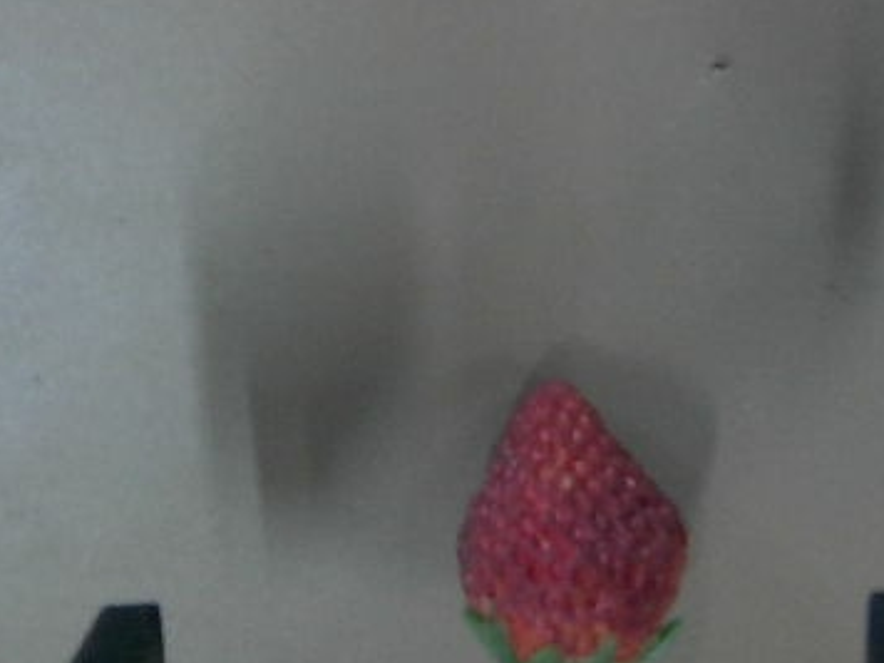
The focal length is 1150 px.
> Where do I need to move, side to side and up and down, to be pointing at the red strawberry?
0.008 m to the right and 0.016 m up
